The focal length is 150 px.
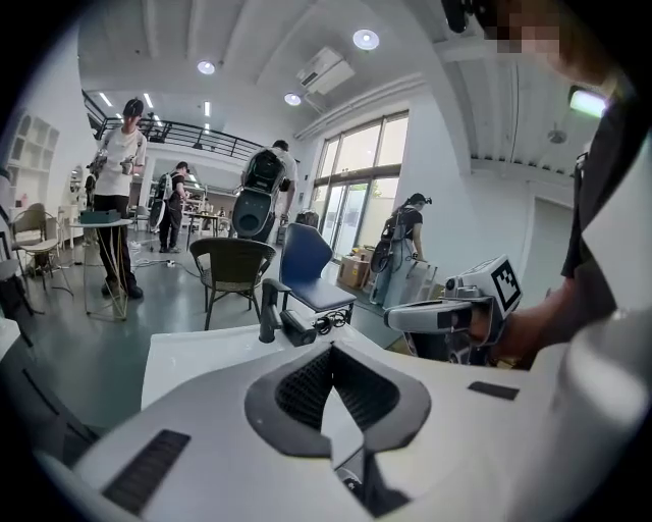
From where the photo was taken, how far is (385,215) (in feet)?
10.833

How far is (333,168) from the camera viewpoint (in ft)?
15.052

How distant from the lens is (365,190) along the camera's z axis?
3728mm

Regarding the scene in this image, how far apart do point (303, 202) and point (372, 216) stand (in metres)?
2.661

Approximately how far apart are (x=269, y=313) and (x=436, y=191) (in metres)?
3.040

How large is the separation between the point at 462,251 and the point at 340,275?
6.825 ft

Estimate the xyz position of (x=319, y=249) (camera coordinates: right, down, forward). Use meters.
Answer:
(-0.064, -0.097, 1.163)

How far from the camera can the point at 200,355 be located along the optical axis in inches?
10.33

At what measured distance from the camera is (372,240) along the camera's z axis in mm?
3543

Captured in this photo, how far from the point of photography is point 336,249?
4.416 metres

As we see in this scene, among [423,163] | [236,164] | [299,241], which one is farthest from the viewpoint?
[236,164]

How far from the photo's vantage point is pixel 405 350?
128.2 cm

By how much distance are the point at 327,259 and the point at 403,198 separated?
2355 mm

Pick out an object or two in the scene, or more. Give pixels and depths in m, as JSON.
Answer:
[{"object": "dryer", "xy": [297, 330], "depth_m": 0.386}]

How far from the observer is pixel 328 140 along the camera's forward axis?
4.912 meters

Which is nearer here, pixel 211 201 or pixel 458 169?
pixel 458 169

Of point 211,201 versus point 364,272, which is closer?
point 364,272

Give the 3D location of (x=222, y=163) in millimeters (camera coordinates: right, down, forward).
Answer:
(-3577, -3351, 4103)
